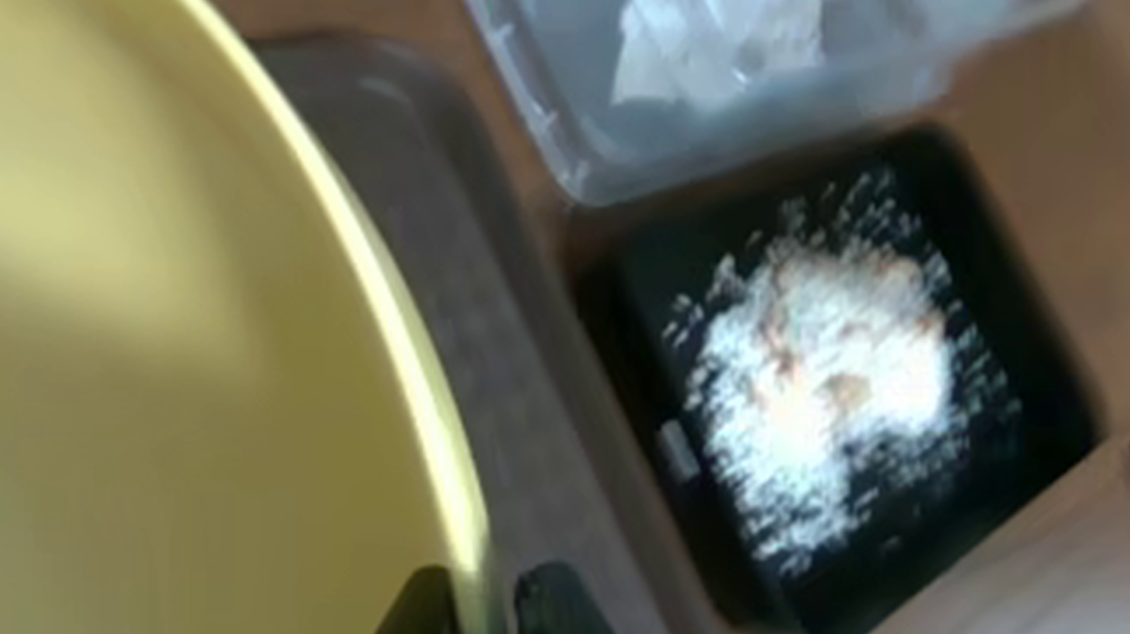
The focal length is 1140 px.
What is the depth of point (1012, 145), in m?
0.717
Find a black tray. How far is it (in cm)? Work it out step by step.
Pixel: (967, 506)
Edge pixels: (758, 190), (935, 575)
Span in pixels = √((935 - 758)² + (575 - 190)²) = 424 px
Actual span ≈ 19.4 cm
Distance = focal length · actual span / span in pixels = 1140 · 19.4 / 424 = 52.2 cm
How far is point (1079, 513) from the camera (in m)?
0.606
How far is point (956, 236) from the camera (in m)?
0.619
